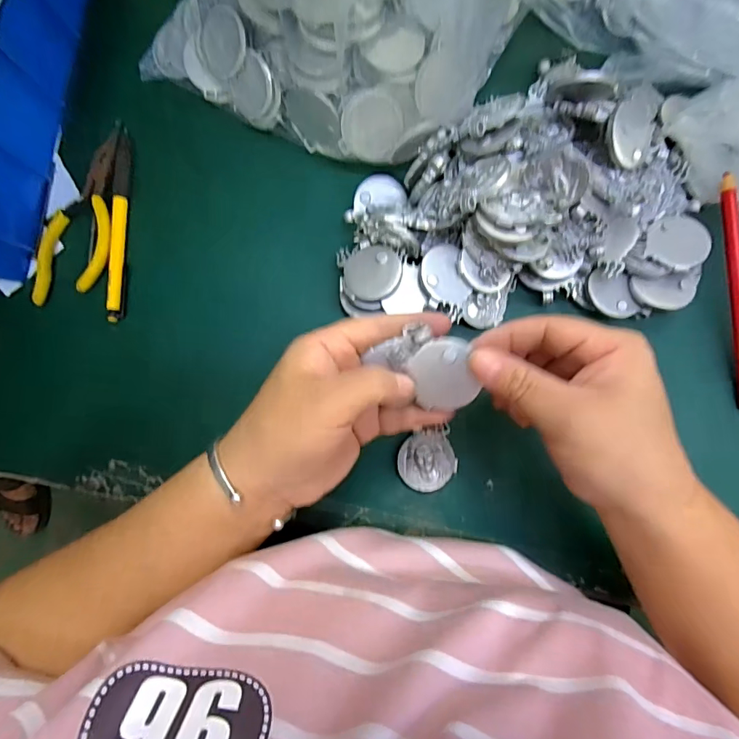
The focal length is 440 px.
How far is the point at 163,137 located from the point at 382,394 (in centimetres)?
27.2

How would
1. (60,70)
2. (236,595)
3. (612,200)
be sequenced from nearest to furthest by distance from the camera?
(236,595), (612,200), (60,70)

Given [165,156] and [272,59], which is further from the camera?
[165,156]

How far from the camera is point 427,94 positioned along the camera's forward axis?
280mm

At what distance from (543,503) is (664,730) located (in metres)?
0.155

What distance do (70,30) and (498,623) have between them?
0.468 meters

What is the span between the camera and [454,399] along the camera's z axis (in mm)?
241

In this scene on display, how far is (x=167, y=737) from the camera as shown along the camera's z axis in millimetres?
138

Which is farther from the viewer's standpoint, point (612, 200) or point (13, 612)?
point (612, 200)

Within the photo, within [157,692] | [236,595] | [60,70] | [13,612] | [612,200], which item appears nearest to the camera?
[157,692]

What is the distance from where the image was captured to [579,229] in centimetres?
29.5

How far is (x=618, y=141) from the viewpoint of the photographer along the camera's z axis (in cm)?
27.4

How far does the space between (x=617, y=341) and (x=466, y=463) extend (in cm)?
13.7

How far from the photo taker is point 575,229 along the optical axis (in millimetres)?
296

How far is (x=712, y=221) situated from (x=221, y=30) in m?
0.358

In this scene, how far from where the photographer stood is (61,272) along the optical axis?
325 mm

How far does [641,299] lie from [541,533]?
17.4cm

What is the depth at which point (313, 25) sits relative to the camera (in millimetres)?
266

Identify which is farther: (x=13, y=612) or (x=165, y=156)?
(x=165, y=156)

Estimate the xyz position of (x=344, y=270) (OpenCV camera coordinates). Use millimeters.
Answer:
(-17, -68, 304)

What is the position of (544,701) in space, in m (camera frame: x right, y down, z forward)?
(0.067, 0.127, 0.170)

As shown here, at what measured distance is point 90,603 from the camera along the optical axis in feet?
0.683

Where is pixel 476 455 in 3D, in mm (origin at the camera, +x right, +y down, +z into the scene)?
(74, 60, 310)
